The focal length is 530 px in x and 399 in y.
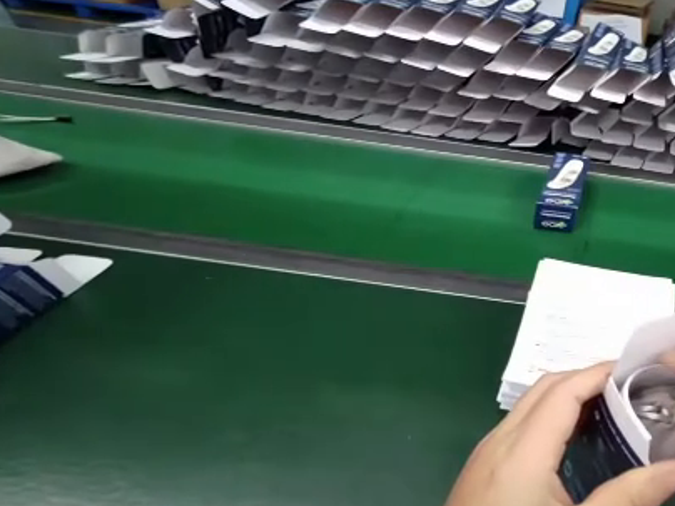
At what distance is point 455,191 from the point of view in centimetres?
66.5

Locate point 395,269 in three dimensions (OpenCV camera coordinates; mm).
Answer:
(53, 21, 518)

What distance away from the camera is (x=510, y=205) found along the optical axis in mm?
622

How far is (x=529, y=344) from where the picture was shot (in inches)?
12.59

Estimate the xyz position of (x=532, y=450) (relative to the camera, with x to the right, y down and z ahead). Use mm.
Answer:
(68, 98, 185)

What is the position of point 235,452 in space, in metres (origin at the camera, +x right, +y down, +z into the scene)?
(-0.058, 0.169, 0.391)

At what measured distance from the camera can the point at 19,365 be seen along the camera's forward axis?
0.503 metres

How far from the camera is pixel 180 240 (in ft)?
1.991

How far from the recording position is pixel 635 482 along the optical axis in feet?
0.538

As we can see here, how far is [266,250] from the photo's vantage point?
1.885ft

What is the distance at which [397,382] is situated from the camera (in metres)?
0.402

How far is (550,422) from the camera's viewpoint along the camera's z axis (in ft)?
0.616
